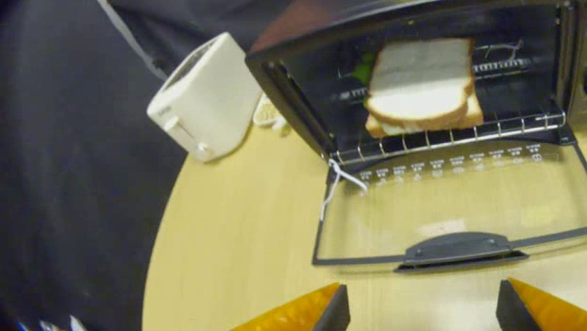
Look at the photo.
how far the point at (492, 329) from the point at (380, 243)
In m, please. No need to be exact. 0.13
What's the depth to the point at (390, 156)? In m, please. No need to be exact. 0.30
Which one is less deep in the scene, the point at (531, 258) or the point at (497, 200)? point at (531, 258)
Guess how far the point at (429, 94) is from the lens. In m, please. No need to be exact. 0.23
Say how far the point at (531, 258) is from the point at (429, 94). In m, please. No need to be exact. 0.18
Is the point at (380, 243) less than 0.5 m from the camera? yep
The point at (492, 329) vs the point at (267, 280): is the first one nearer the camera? yep
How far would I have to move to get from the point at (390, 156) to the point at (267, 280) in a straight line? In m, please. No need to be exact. 0.20
